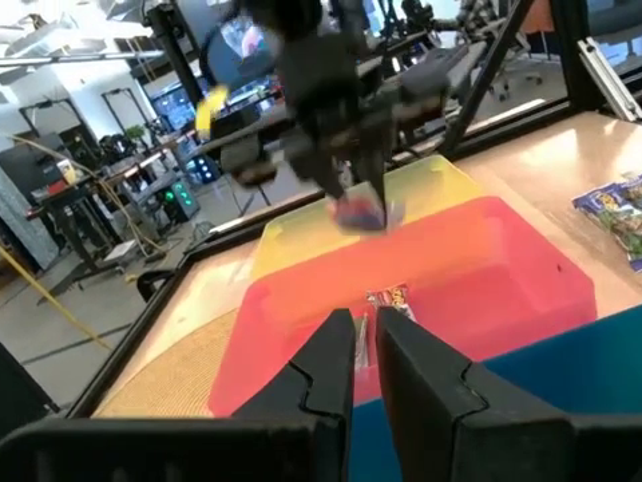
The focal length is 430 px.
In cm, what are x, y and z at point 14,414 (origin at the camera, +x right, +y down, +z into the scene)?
(-154.0, 86.8, 213.5)

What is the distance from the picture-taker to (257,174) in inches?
13.97

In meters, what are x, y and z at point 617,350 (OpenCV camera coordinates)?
(0.156, 0.058, 0.226)

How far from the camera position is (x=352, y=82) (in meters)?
0.318

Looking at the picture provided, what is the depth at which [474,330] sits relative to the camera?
14.14 inches

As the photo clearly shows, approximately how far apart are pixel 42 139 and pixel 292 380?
5624 millimetres

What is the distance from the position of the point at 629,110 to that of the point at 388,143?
0.468 metres

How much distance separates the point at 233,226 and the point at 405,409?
83.8 cm

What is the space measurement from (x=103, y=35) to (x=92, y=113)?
85.5cm

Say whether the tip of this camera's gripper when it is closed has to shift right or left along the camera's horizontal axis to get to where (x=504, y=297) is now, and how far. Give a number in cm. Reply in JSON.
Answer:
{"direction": "right", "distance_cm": 15.1}

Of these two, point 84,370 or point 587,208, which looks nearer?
point 587,208

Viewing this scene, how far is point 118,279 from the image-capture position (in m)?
4.143

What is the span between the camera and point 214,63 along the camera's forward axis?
1.188 meters

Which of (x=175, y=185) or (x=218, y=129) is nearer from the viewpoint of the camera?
(x=218, y=129)

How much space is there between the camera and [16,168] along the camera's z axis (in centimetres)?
444.0

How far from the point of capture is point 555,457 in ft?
0.125

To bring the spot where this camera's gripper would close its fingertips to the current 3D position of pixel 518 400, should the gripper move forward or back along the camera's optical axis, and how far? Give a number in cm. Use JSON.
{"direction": "back", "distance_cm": 4.9}

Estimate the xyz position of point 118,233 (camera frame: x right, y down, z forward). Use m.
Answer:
(-2.119, -0.077, 4.503)

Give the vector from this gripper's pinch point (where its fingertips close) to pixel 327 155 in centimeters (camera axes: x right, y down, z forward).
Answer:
(-0.6, -8.5, 22.3)

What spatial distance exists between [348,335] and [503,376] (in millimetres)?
186

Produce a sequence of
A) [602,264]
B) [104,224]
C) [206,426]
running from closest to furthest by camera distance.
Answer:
[206,426] → [602,264] → [104,224]

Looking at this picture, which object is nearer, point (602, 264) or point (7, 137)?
point (602, 264)

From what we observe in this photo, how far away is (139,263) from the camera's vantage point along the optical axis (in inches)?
164.15

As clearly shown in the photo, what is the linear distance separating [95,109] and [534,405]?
572.8 centimetres

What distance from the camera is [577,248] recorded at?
400mm

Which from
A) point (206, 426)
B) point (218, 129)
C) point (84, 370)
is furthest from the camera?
point (84, 370)

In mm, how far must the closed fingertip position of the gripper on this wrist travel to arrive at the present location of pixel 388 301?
339
